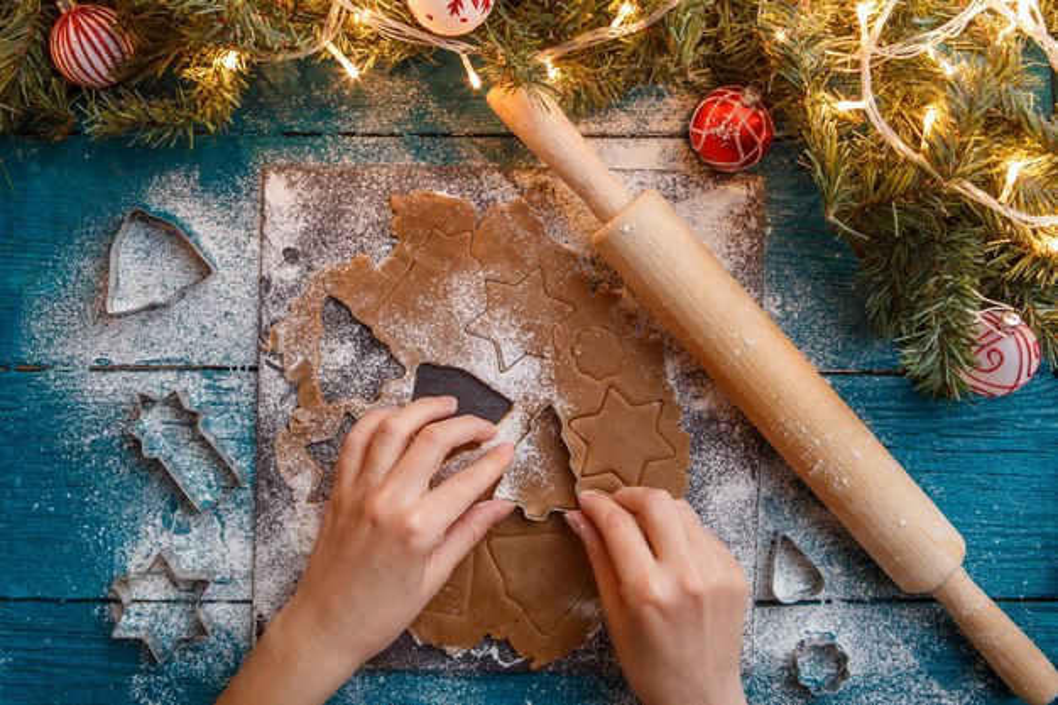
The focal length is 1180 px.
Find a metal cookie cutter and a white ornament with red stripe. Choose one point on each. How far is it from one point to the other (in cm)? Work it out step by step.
Metal cookie cutter: at (185, 448), depth ≈ 67.3 cm
White ornament with red stripe: at (1003, 354), depth ≈ 62.3 cm
Gap across the image ≈ 45.0 cm
Depth gap = 67.3 − 62.3 = 5.0 cm
Distance = √(gap across the image² + depth gap²) = √(45.0² + 5.0²) = 45.3 cm
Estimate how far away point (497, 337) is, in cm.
66.7
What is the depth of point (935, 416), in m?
0.683
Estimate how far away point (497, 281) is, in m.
0.667
